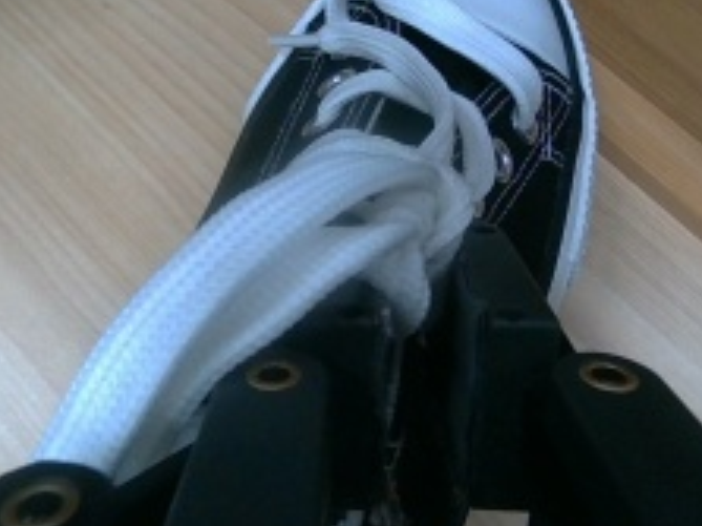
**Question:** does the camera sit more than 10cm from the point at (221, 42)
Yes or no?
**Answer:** yes

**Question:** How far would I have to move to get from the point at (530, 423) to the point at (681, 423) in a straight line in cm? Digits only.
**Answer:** 1.7

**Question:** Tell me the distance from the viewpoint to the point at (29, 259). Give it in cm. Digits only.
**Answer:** 20.9

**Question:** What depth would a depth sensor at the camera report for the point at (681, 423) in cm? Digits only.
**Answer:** 6.6

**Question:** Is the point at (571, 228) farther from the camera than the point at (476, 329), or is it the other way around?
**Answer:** point at (571, 228)

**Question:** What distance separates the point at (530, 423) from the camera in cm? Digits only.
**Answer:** 7.8

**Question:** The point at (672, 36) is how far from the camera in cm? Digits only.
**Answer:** 23.5

